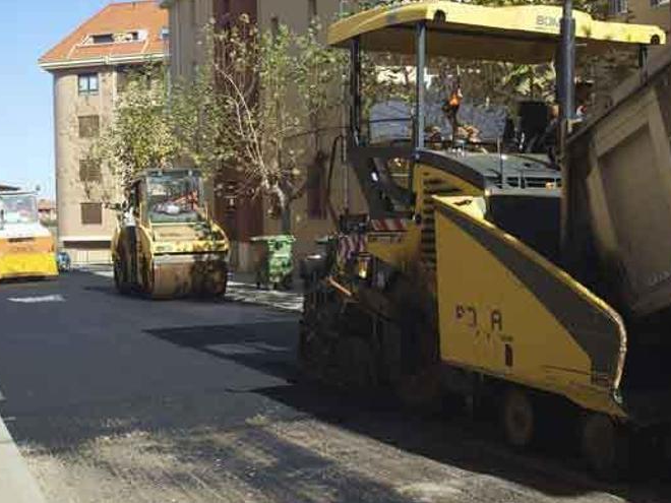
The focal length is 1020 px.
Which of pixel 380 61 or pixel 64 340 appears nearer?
pixel 380 61

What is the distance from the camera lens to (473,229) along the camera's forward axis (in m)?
6.35

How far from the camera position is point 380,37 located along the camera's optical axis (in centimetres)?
810

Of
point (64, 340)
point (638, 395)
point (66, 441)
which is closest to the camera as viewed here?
point (638, 395)

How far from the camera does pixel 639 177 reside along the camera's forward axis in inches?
222

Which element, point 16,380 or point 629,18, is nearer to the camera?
point 16,380

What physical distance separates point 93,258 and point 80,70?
12.2 m

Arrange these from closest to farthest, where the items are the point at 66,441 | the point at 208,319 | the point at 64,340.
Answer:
1. the point at 66,441
2. the point at 64,340
3. the point at 208,319

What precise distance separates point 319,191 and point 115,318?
10.6 metres

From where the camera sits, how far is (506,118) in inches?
328

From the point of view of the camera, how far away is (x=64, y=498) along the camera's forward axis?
6107mm

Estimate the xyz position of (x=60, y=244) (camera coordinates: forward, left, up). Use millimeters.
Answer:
(62697, 16840, 436)

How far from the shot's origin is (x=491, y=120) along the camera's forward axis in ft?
28.2

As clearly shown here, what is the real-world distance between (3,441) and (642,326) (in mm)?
4453

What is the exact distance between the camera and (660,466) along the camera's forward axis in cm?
603

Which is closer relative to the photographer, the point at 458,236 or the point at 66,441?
the point at 458,236

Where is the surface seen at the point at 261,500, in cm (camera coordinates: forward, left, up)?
(591, 43, -144)

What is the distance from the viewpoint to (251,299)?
859 inches

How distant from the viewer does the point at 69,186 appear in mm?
62814

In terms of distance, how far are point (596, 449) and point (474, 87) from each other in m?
4.89

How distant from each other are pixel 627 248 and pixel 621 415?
3.18 feet

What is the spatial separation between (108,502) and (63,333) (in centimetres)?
977

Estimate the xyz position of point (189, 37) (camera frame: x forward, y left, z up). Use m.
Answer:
(43.10, 6.15, 9.05)
